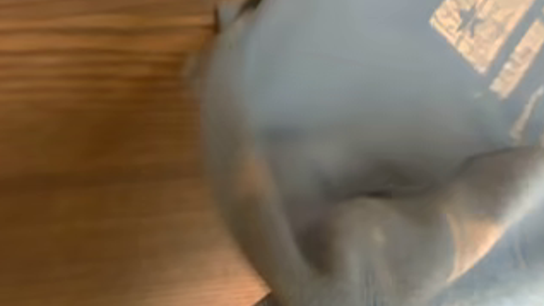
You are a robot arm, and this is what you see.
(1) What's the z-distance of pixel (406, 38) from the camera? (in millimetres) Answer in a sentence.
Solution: The depth is 287 millimetres.
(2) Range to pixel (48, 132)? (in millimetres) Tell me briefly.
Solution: Estimated at 286 millimetres.
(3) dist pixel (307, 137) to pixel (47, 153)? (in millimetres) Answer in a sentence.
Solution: I get 126 millimetres.
